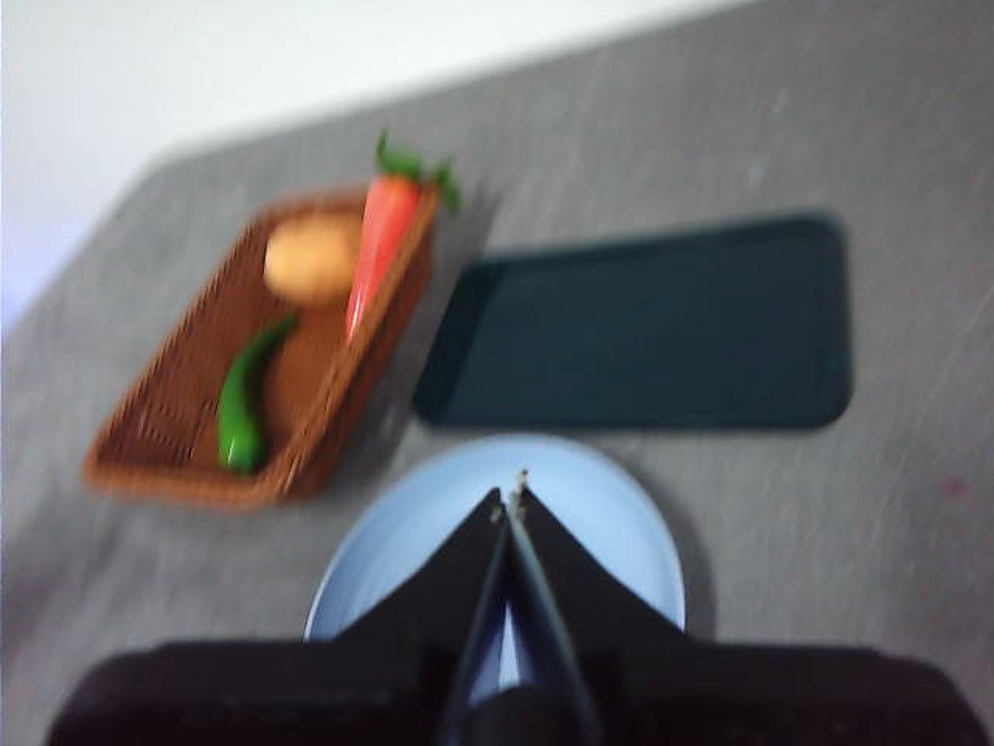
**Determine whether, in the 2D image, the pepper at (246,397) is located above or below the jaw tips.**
Above.

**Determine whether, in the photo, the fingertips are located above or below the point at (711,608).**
Above.

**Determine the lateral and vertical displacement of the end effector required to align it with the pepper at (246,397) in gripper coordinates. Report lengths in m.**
Left: 0.188m, down: 0.127m.

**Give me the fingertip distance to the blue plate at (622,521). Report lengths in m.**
About 0.242m.

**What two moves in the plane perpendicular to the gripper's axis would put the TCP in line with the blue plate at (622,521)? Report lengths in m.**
Right: 0.059m, down: 0.131m.

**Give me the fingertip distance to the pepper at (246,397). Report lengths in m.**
About 0.415m.

